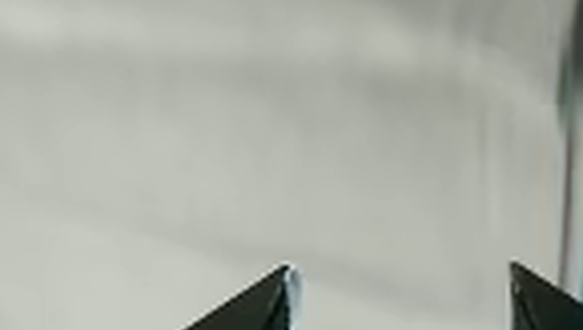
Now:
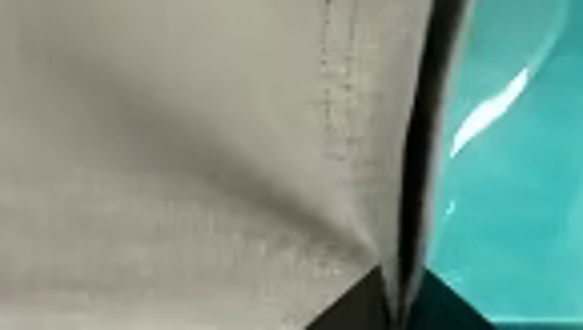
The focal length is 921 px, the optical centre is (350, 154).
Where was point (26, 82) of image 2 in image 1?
out of view
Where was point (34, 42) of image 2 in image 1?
out of view
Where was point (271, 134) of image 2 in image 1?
out of view
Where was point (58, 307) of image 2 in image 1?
out of view
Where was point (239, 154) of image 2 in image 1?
out of view
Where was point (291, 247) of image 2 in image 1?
out of view
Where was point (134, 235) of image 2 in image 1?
out of view
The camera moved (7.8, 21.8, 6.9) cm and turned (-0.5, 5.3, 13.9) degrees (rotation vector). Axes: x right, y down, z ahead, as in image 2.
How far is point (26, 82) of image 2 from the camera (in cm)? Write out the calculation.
In image 1: out of view, so can't triangulate
Depth by eye ≈ 31.2 cm
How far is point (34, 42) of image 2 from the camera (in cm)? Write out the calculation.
In image 1: out of view, so can't triangulate
Depth by eye ≈ 30.3 cm
